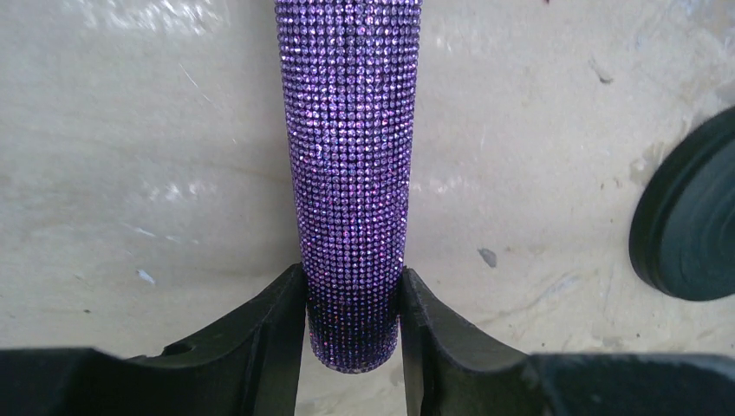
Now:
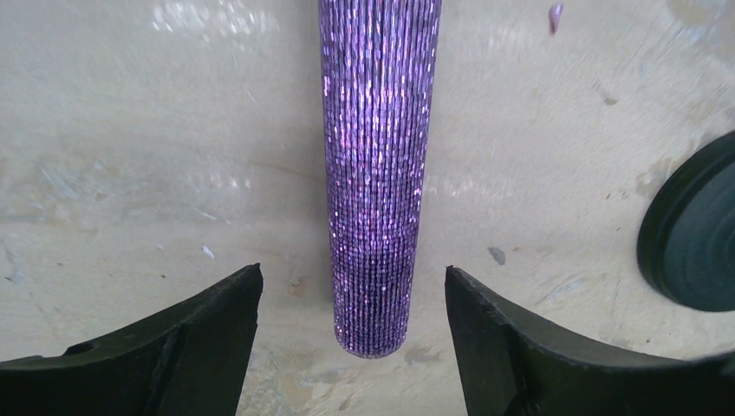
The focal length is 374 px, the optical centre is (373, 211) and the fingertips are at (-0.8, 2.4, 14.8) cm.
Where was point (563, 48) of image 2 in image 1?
[557, 19]
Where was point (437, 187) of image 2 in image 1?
[421, 184]
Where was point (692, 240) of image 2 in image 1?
[689, 228]
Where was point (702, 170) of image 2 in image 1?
[696, 153]
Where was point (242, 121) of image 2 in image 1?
[180, 110]
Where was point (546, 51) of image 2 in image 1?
[539, 23]
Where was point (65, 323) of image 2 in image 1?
out of view
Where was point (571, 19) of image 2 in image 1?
out of view
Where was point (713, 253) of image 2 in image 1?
[709, 241]
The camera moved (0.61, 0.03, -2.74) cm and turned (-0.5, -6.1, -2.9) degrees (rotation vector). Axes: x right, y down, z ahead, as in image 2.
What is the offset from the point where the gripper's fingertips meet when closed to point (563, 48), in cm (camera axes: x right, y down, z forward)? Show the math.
Match in image 1: (557, 19)
Lens distortion: small
Without the rotation = (557, 19) rotated by (0.5, 6.1, 2.9) degrees = (621, 14)
Shift in x = 621 - 563 = 58 px
Pixels from centre = 621 - 373 = 248 px
Depth = (focal length × move right - pixels from centre × move ahead) / shift = (374 × 0.61 - 248 × (-2.74)) / 58 = (228.14 - (-679.52)) / 58 = 907.66 / 58 = 15.6 cm
Right of the camera = (x - centre x) × depth / focal length = (563 - 373) × 15.6 / 374 = 7.9 cm
Down from the camera = (y - centre y) × depth / focal length = (48 - 211) × 15.6 / 374 = -6.8 cm
Offset = (right, down, depth) - fingertips = (7.9, -6.8, 15.6) - (-0.8, 2.4, 14.8) = (8.7, -9.2, 0.8) cm
Would the fingertips close on that exact spot? no
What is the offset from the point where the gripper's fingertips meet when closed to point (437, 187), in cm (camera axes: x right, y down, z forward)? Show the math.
Match in image 1: (421, 184)
Lens distortion: small
Without the rotation = (421, 184) rotated by (0.5, 6.1, 2.9) degrees = (464, 184)
Shift in x = 464 - 437 = 27 px
Pixels from centre = 464 - 373 = 91 px
Depth = (focal length × move right - pixels from centre × move ahead) / shift = (374 × 0.61 - 91 × (-2.74)) / 27 = (228.14 - (-249.34)) / 27 = 477.48 / 27 = 17.7 cm
Right of the camera = (x - centre x) × depth / focal length = (437 - 373) × 17.7 / 374 = 3.0 cm
Down from the camera = (y - centre y) × depth / focal length = (187 - 211) × 17.7 / 374 = -1.1 cm
Offset = (right, down, depth) - fingertips = (3.0, -1.1, 17.7) - (-0.8, 2.4, 14.8) = (3.8, -3.5, 2.9) cm
Would the fingertips close on that exact spot? no
